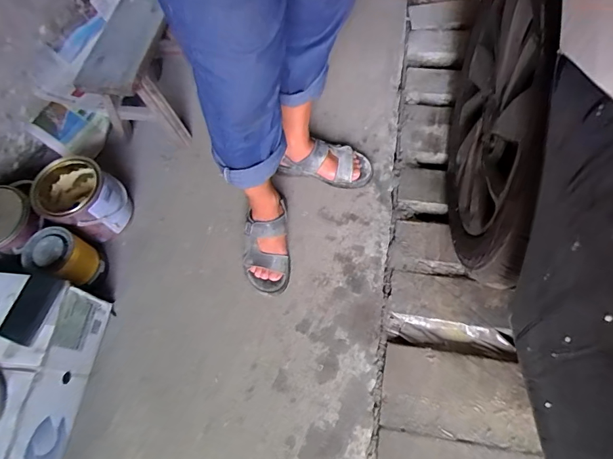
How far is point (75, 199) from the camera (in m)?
0.863
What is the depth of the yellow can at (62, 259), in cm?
87.2
